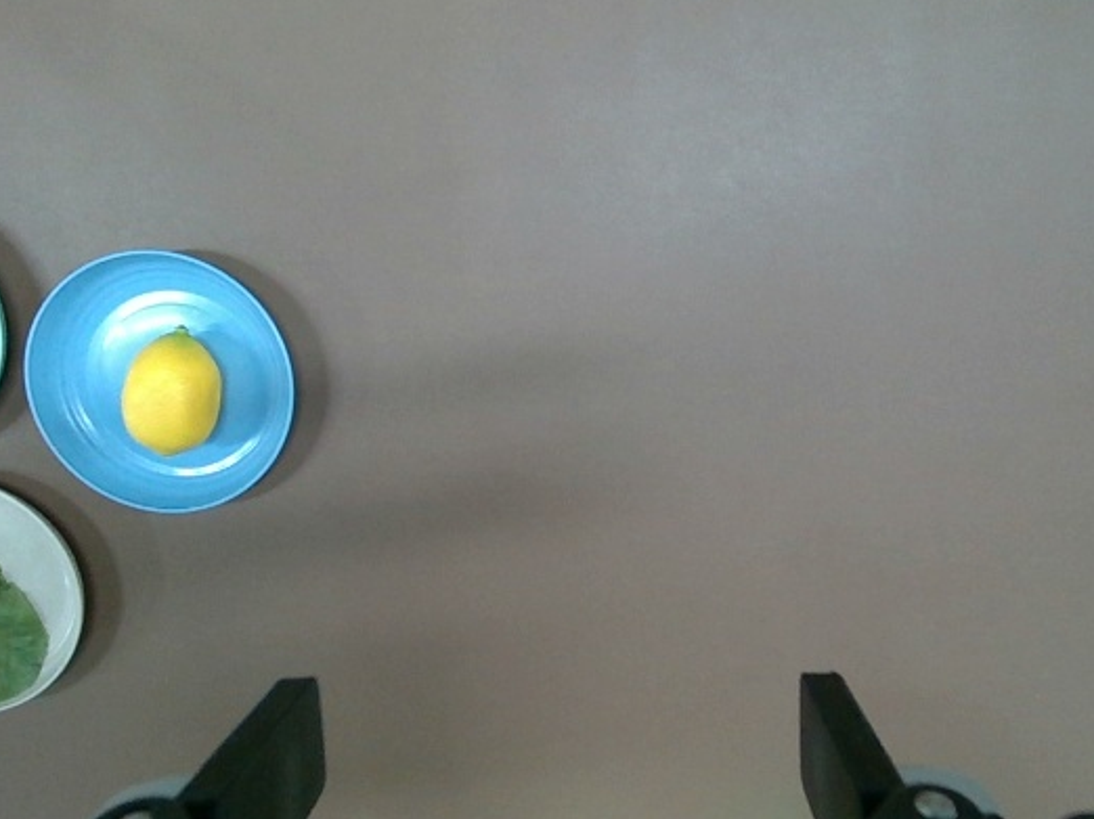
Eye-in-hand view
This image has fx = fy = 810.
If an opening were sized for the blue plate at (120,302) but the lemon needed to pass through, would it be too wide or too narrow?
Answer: too wide
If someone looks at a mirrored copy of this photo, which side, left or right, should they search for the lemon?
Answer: right
